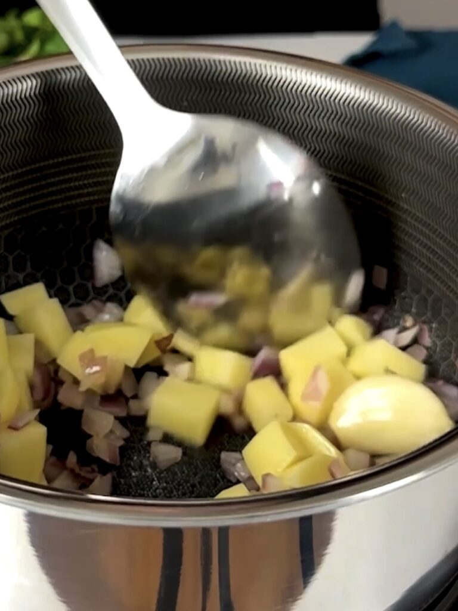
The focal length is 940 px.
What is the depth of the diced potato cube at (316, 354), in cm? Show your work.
Endpoints: (279, 363), (344, 341)
Real size ≈ 2.1 cm
Size in the image = sqrt((344 - 279)^2 + (363 - 341)^2) = 69 px
Depth = focal length * real size / size in the image = 940 * 2.1 / 69 = 28.6 cm
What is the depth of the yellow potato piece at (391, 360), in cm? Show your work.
Endpoints: (346, 363), (426, 368)
Real size ≈ 2.4 cm
Size in the image = sqrt((426 - 346)^2 + (368 - 363)^2) = 80 px
Depth = focal length * real size / size in the image = 940 * 2.4 / 80 = 28.2 cm
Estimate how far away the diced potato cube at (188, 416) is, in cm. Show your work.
Endpoints: (150, 396), (213, 423)
Real size ≈ 2.1 cm
Size in the image = sqrt((213 - 150)^2 + (423 - 396)^2) = 69 px
Depth = focal length * real size / size in the image = 940 * 2.1 / 69 = 28.6 cm
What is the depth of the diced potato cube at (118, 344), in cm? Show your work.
Endpoints: (85, 327), (145, 350)
Real size ≈ 2.0 cm
Size in the image = sqrt((145 - 85)^2 + (350 - 327)^2) = 64 px
Depth = focal length * real size / size in the image = 940 * 2.0 / 64 = 29.4 cm
